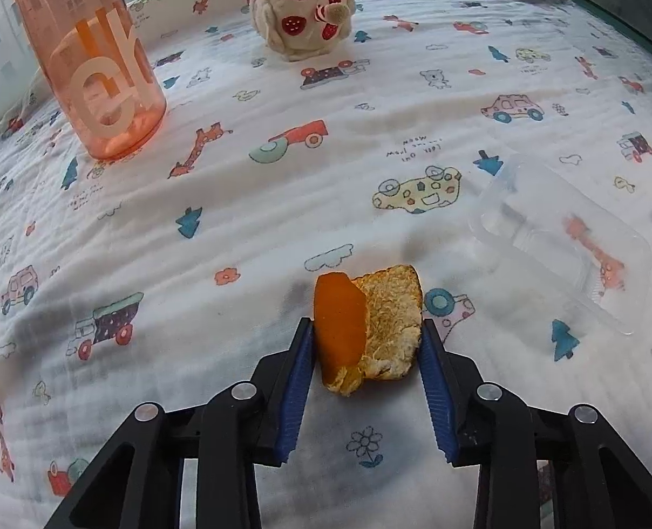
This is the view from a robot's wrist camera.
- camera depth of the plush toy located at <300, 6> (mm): 182
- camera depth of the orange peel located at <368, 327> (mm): 114
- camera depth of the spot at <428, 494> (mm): 96
